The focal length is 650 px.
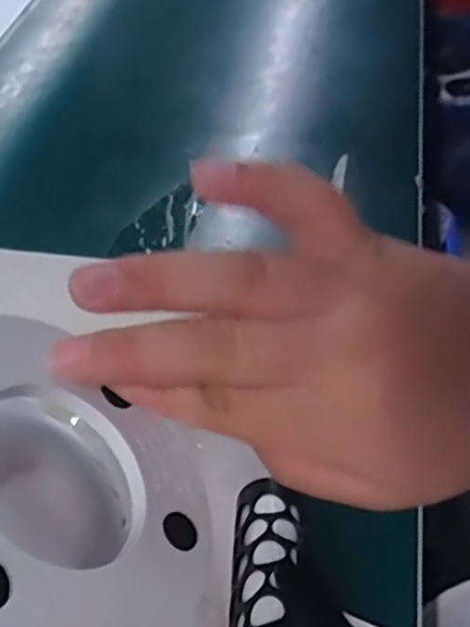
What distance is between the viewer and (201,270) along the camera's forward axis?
0.16 metres

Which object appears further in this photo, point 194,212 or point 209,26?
point 209,26

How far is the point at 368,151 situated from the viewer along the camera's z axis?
1.490 feet

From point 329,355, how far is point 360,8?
0.50 meters

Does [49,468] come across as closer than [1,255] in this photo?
Yes

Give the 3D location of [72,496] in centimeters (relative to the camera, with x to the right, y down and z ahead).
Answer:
(-4.4, 5.0, 17.1)

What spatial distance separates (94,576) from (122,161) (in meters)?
0.34

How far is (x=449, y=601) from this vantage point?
0.40 m

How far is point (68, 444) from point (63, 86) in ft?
1.29

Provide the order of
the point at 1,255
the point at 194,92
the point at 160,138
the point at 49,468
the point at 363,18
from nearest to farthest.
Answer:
the point at 49,468
the point at 1,255
the point at 160,138
the point at 194,92
the point at 363,18

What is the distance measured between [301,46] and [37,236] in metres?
0.29

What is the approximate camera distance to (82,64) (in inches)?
21.03

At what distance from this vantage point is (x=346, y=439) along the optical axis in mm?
170

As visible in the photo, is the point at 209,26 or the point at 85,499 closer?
the point at 85,499

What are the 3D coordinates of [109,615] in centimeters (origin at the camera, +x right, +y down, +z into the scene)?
(-2.8, 6.7, 13.7)

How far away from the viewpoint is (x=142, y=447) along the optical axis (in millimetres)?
177

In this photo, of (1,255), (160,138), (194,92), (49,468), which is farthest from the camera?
(194,92)

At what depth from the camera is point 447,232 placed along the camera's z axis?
109.9cm

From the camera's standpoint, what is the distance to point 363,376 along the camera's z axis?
0.549ft

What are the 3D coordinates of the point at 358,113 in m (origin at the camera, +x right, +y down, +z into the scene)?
(0.085, -0.140, 0.489)

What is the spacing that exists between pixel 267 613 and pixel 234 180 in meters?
0.12

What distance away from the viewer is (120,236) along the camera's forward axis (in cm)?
39.4

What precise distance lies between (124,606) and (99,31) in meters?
0.54
